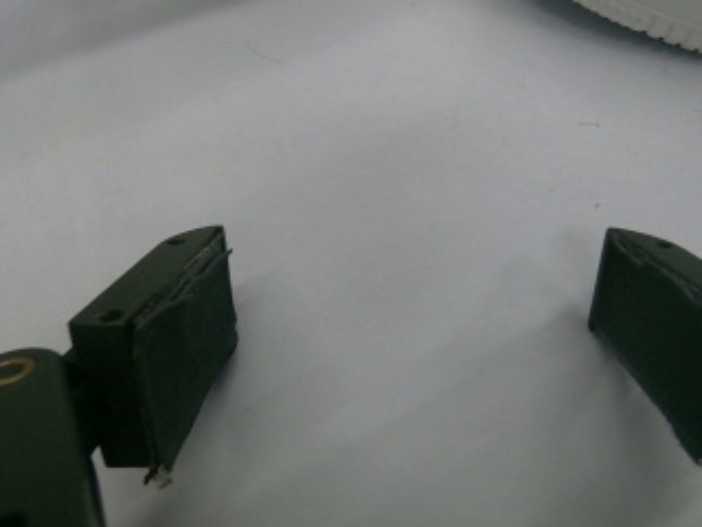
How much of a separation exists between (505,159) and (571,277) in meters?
0.037

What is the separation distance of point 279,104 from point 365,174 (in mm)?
35

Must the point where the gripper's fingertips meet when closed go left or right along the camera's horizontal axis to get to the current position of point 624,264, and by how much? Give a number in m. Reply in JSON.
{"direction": "right", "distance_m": 0.033}

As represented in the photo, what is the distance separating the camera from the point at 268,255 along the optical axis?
114 millimetres

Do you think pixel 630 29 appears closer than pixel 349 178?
No

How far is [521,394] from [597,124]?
0.267ft

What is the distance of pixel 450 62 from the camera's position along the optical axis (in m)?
0.142

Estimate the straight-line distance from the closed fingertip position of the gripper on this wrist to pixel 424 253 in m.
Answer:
0.009

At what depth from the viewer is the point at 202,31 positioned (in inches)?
5.97

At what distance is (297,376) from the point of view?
0.101 metres

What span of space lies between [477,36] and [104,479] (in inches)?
5.97

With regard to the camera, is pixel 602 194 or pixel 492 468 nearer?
pixel 492 468

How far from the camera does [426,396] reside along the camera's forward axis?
0.322 feet

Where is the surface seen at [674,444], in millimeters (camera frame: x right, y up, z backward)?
(65, -37, -91)

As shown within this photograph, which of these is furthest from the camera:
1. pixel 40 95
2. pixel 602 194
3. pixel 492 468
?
pixel 40 95

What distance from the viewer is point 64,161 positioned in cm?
12.9

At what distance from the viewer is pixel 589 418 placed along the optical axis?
9.4cm

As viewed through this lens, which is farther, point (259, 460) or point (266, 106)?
point (266, 106)

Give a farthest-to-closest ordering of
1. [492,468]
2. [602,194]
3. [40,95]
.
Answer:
[40,95]
[602,194]
[492,468]

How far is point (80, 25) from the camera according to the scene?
15.5 cm

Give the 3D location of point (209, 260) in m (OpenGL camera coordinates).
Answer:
(-0.024, 0.001, -0.083)

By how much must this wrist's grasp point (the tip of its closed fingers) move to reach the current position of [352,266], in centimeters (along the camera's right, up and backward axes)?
(-1.8, 0.6, 0.0)

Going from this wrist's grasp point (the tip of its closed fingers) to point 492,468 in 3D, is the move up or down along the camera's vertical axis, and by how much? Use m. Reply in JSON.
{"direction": "down", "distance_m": 0.034}

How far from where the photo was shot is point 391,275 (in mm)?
110

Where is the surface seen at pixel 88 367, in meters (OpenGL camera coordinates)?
(-0.034, -0.014, -0.064)

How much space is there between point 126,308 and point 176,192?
0.064 m
